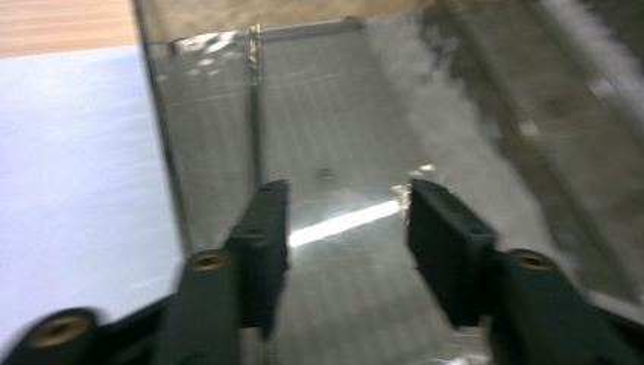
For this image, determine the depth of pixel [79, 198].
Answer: 17.5 centimeters
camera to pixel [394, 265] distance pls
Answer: 18.8 centimeters
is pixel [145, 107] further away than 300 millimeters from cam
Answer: no
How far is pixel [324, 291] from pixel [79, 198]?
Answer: 14.0 centimeters
